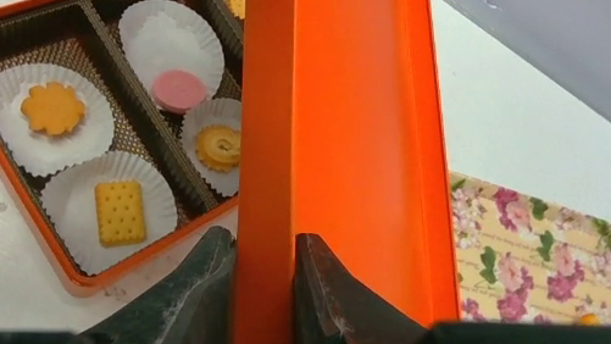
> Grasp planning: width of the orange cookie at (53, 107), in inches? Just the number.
1.6
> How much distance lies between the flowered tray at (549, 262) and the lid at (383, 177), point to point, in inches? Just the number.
15.7
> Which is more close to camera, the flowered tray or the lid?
lid
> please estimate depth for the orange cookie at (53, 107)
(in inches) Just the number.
15.4
